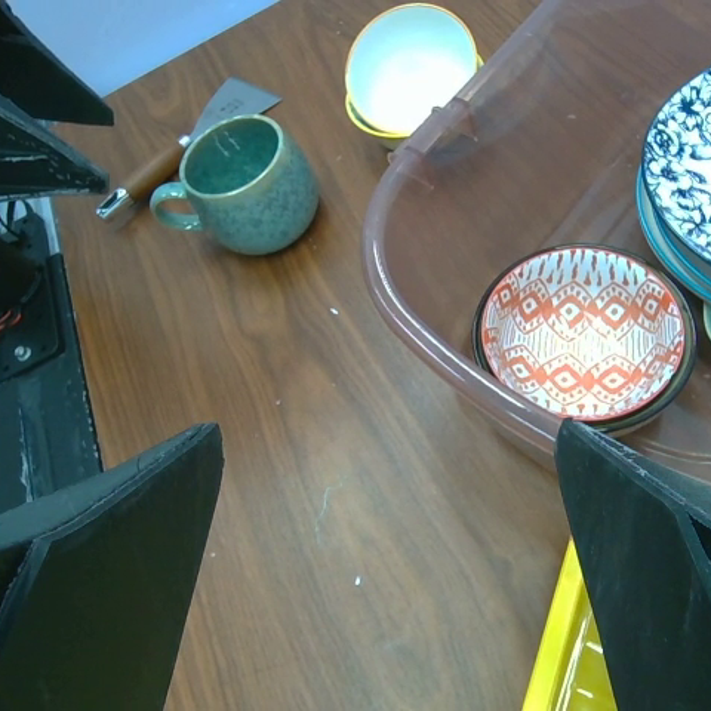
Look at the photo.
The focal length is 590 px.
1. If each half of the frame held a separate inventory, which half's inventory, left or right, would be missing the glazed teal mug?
Right
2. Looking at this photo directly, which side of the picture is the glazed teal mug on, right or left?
Left
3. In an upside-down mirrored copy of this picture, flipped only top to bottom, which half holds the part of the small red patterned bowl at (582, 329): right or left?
Right
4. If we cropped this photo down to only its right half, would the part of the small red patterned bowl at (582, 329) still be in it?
Yes
